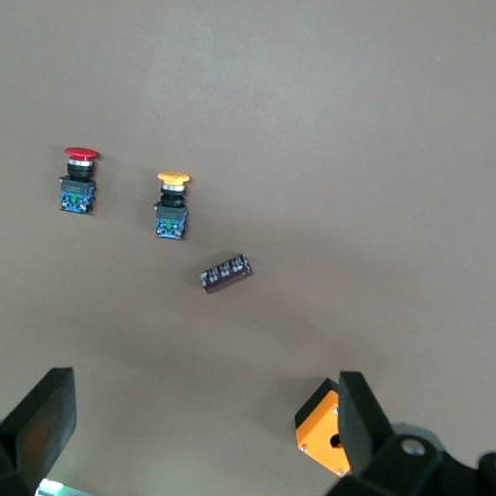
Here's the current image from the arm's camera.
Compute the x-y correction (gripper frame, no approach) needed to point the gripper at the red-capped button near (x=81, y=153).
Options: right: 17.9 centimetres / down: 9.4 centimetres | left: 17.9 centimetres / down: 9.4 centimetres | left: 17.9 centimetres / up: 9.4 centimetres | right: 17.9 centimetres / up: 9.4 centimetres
left: 17.9 centimetres / up: 9.4 centimetres

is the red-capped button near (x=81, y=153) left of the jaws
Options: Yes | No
Yes

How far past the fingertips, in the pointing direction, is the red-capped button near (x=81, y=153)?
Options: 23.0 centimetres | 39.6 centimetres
39.6 centimetres

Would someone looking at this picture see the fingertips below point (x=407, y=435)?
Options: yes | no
no

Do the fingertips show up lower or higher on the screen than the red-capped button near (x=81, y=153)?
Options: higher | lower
lower

